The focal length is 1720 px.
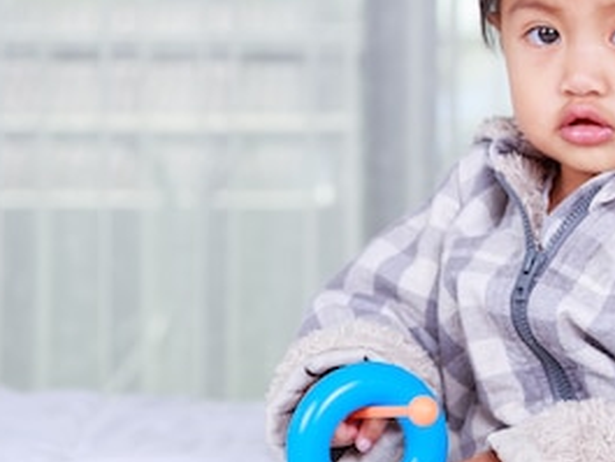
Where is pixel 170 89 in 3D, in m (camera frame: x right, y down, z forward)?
(-0.22, -0.22, 2.73)

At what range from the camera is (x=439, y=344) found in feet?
4.49

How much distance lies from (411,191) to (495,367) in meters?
1.47

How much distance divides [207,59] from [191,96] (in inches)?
2.5

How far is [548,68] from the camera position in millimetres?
1288

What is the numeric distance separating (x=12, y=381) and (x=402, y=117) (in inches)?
30.4

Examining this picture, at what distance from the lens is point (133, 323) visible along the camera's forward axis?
2807 millimetres

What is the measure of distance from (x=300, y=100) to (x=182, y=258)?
32 cm

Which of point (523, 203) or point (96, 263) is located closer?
point (523, 203)

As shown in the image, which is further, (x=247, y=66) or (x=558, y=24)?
(x=247, y=66)

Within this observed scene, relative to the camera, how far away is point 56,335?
111 inches

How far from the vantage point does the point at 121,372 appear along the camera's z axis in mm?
2825

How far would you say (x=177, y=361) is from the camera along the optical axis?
9.21ft

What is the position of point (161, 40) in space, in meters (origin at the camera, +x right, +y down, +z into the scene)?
(-0.23, -0.30, 2.73)

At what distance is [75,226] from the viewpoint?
2.78m

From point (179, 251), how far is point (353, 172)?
1.01 feet

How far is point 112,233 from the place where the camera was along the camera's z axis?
2778mm

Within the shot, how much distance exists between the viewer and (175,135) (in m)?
2.74

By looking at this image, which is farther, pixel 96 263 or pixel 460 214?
pixel 96 263

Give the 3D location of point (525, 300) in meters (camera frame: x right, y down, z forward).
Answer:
(0.16, 0.05, 1.26)

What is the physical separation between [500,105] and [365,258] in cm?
134
